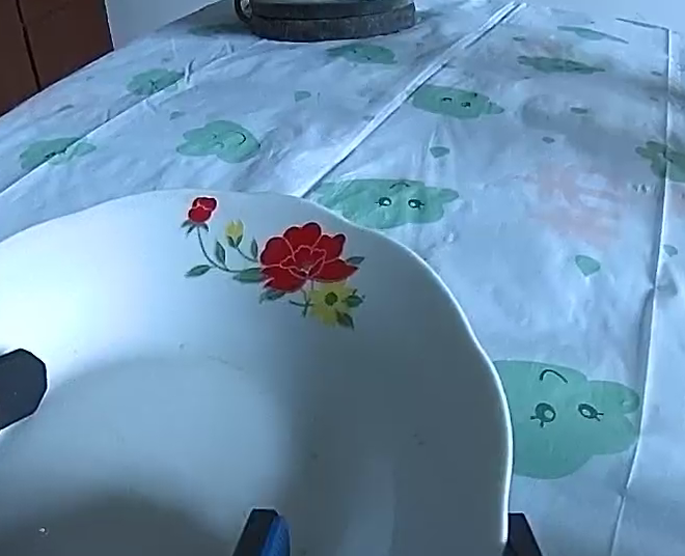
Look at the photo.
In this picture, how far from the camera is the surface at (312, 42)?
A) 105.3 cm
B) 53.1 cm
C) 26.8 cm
B
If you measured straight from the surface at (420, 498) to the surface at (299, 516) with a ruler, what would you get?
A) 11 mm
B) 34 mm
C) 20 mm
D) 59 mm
B
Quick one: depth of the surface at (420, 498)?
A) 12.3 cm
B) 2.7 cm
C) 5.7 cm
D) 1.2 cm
A
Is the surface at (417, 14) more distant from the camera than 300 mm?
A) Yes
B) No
A
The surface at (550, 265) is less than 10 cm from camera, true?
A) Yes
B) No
B
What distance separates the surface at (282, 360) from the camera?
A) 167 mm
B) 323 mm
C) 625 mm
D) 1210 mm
A
